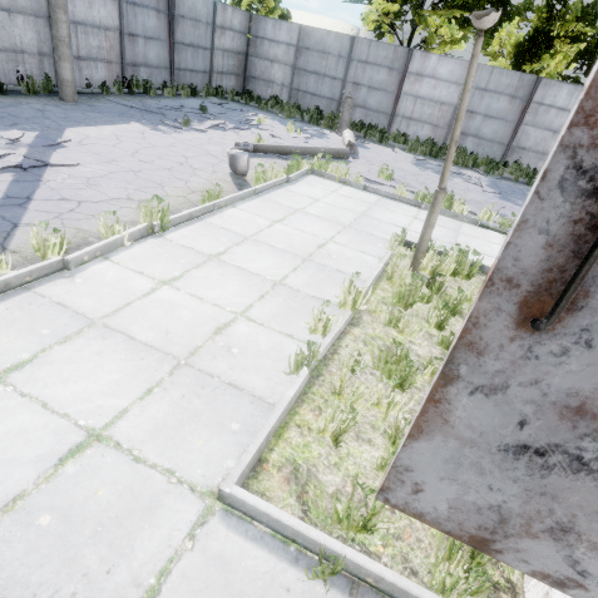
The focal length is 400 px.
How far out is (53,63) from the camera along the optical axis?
13360 millimetres

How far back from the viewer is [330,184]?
10.2 meters

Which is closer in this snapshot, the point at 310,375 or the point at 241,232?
the point at 310,375

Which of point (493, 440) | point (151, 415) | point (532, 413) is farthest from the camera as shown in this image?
point (151, 415)

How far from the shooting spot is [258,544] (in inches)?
92.9

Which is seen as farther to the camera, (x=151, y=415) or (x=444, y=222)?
(x=444, y=222)

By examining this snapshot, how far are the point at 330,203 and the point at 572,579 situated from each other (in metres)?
8.16

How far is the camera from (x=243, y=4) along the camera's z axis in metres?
22.5

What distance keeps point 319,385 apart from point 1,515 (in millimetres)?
2461

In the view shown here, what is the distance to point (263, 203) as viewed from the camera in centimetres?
796

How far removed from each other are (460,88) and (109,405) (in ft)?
71.1

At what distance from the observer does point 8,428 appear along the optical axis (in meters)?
2.72

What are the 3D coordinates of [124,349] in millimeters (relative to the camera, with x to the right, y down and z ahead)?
(-1591, 469, 3635)

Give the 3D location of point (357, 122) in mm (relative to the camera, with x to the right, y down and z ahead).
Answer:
(2952, -8768, 20815)

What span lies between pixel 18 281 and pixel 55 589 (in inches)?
124

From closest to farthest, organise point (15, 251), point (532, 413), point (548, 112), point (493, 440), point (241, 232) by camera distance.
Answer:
1. point (532, 413)
2. point (493, 440)
3. point (15, 251)
4. point (241, 232)
5. point (548, 112)

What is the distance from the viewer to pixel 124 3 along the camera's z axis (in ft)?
50.1

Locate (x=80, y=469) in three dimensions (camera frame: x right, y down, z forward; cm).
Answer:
(-143, 113, 256)

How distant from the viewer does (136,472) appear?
8.59 feet

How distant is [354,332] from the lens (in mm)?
4624

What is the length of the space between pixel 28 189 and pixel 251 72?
2013 centimetres

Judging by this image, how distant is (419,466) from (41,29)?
16.5 metres
